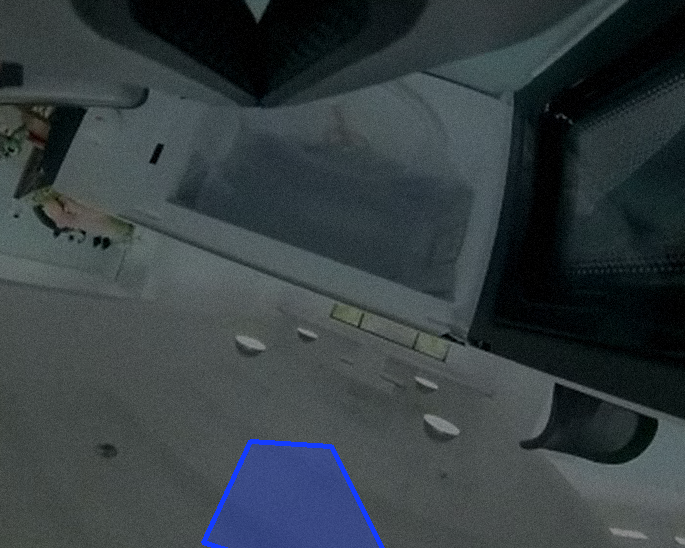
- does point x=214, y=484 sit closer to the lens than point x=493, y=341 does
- no
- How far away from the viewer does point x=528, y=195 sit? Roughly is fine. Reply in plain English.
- About 21 centimetres from the camera.
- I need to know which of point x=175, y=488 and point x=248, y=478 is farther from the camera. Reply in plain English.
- Point x=248, y=478.
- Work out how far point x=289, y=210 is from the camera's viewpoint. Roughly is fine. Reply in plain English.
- Point x=289, y=210 sits about 50 centimetres away.
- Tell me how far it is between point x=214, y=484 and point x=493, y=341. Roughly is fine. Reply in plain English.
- It's about 338 centimetres.
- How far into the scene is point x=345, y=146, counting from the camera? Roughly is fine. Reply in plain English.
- 39 centimetres from the camera.
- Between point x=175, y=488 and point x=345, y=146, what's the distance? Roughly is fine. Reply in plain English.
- Best guess: 329 centimetres.
